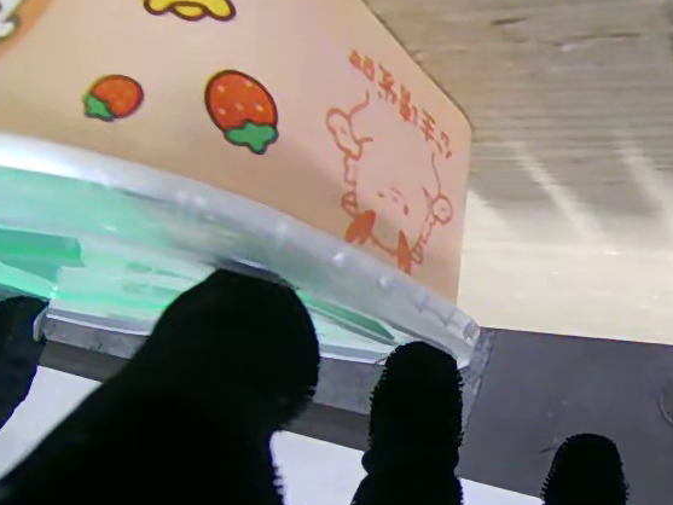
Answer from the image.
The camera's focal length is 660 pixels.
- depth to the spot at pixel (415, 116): 14.1 cm.
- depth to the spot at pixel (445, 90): 15.4 cm.
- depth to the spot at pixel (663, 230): 19.4 cm.
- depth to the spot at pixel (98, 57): 10.9 cm.
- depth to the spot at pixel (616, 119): 14.5 cm.
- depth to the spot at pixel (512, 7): 12.3 cm.
